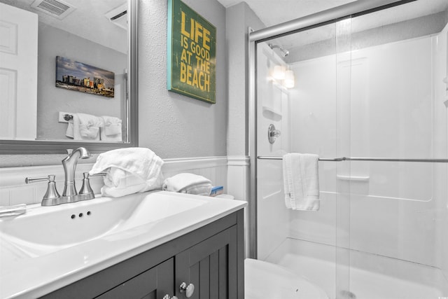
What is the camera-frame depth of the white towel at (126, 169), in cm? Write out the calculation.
Opposite edges: (89, 174), (162, 159)
Actual span parallel to the image plane ~ 28.5 cm
Span in pixels = sqrt((162 - 89)**2 + (174 - 159)**2) = 75 px
Focal length ~ 230 px
Depth = focal length * actual span / span in pixels = 230 * 28.5 / 75 = 87.4 cm
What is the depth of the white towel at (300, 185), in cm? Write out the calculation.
Opposite edges: (300, 153), (301, 210)
Actual span parallel to the image plane ~ 38.7 cm
Span in pixels = sqrt((301 - 300)**2 + (210 - 153)**2) = 57 px
Depth = focal length * actual span / span in pixels = 230 * 38.7 / 57 = 156.2 cm
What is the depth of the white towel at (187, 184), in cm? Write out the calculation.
Opposite edges: (164, 180), (212, 186)
Actual span parallel to the image plane ~ 22.4 cm
Span in pixels = sqrt((212 - 164)**2 + (186 - 180)**2) = 48 px
Depth = focal length * actual span / span in pixels = 230 * 22.4 / 48 = 107.3 cm
